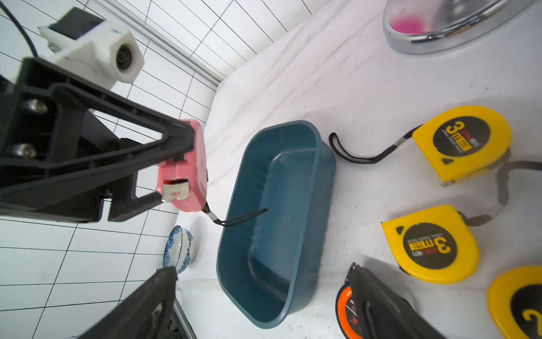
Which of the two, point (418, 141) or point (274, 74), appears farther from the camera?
point (274, 74)

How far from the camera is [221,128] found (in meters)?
0.648

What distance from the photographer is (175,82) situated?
0.740 meters

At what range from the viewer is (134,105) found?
95 mm

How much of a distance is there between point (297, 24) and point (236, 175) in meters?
0.403

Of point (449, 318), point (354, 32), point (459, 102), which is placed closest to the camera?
point (449, 318)

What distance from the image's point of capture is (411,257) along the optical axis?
165 mm

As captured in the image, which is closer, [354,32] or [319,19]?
[354,32]

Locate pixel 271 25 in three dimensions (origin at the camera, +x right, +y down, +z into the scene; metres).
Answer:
(0.024, -0.371, 0.521)

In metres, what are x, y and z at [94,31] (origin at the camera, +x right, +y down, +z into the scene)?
(-0.111, -0.085, 0.124)

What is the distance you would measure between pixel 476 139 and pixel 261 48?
59.1cm

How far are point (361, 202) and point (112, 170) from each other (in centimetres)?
24.5

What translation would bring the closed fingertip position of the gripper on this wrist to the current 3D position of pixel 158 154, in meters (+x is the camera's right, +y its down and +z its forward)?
(-0.056, -0.058, 0.006)

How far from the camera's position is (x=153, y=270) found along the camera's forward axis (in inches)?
26.62

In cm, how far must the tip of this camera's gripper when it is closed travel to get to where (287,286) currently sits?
20.7

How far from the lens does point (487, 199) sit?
16.1 cm

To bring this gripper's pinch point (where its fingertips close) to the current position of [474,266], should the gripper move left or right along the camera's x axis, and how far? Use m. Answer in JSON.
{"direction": "right", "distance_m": 0.155}

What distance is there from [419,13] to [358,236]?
26.0 cm

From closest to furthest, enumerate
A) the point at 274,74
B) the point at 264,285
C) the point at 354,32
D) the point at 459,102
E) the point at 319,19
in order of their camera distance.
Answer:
the point at 459,102, the point at 264,285, the point at 354,32, the point at 319,19, the point at 274,74

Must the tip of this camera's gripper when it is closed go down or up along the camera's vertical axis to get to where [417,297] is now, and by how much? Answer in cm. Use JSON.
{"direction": "down", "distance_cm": 5.9}

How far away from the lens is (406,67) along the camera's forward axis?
0.243 meters

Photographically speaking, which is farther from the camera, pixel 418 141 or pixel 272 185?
pixel 272 185

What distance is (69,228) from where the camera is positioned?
0.546 meters

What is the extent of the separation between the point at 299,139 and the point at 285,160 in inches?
2.26

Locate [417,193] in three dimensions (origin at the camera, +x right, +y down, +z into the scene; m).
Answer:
(0.160, 0.023, 0.197)

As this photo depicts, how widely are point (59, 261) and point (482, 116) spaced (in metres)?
0.889

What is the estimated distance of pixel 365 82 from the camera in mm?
282
